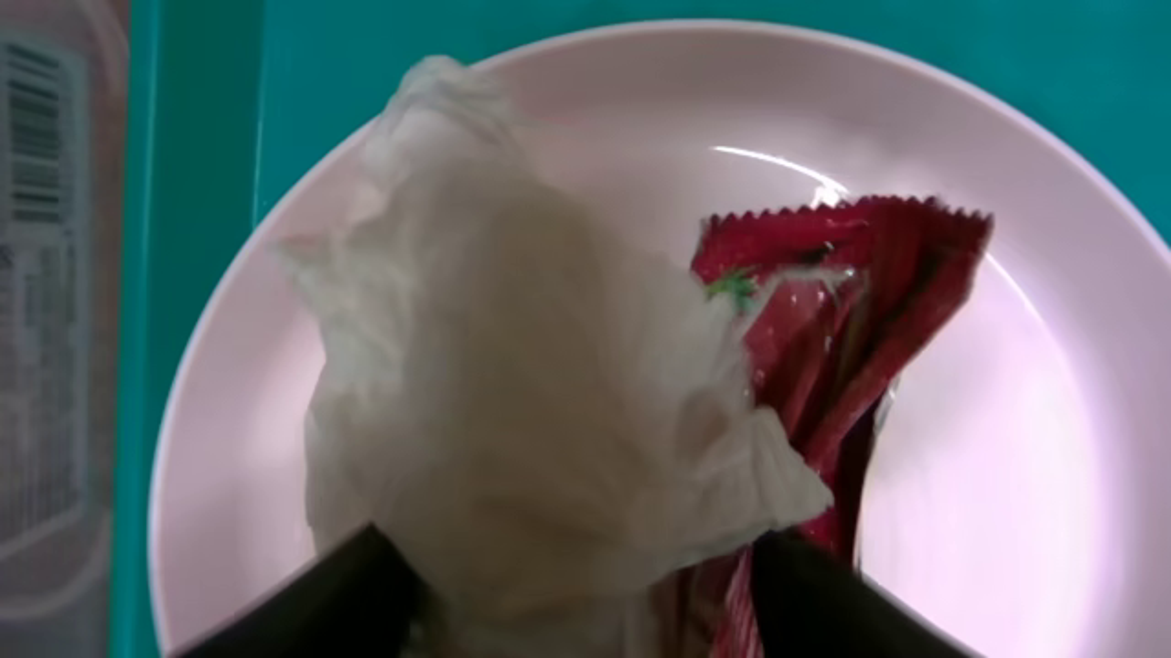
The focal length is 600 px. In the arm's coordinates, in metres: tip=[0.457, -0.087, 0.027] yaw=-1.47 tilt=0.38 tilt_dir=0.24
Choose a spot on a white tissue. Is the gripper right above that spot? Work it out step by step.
White tissue: pixel (538, 432)
Spot straight below the gripper: (581, 541)
Offset right in the image: about -0.006 m
Offset up in the image: about 0.021 m
Image right, in the arm's axes = (cos(yaw), sin(yaw)) = (cos(-1.47), sin(-1.47)) = (0.101, -0.995)
Image up, in the arm's axes = (-sin(yaw), cos(yaw)) = (0.995, 0.101)
Move = offset right * image right + offset up * image up = -0.006 * (0.101, -0.995) + 0.021 * (0.995, 0.101) = (0.020, 0.008) m
Goal = tip + move = (0.457, -0.087) + (0.020, 0.008) = (0.477, -0.079) m
Length of the move = sqrt(0.020^2 + 0.008^2) = 0.022 m
Lined up (within 0.02 m)? 0.022 >= 0.02, so no
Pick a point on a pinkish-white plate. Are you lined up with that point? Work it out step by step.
Pinkish-white plate: pixel (709, 117)
Spot straight below the gripper: (581, 541)
Offset right in the image: about 0.020 m
Offset up in the image: about 0.070 m
Image right, in the arm's axes = (cos(yaw), sin(yaw)) = (cos(-1.47), sin(-1.47)) = (0.101, -0.995)
Image up, in the arm's axes = (-sin(yaw), cos(yaw)) = (0.995, 0.101)
Move = offset right * image right + offset up * image up = 0.020 * (0.101, -0.995) + 0.070 * (0.995, 0.101) = (0.072, -0.013) m
Goal = tip + move = (0.457, -0.087) + (0.072, -0.013) = (0.529, -0.100) m
Length of the move = sqrt(0.072^2 + (-0.013)^2) = 0.073 m
Lined up (within 0.02 m)? 0.073 >= 0.02, so no
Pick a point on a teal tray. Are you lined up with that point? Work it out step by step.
Teal tray: pixel (262, 75)
Spot straight below the gripper: (581, 541)
Offset right in the image: about -0.069 m
Offset up in the image: about 0.083 m
Image right, in the arm's axes = (cos(yaw), sin(yaw)) = (cos(-1.47), sin(-1.47)) = (0.101, -0.995)
Image up, in the arm's axes = (-sin(yaw), cos(yaw)) = (0.995, 0.101)
Move = offset right * image right + offset up * image up = -0.069 * (0.101, -0.995) + 0.083 * (0.995, 0.101) = (0.076, 0.077) m
Goal = tip + move = (0.457, -0.087) + (0.076, 0.077) = (0.533, -0.010) m
Length of the move = sqrt(0.076^2 + 0.077^2) = 0.108 m
Lined up (within 0.02 m)? 0.108 >= 0.02, so no
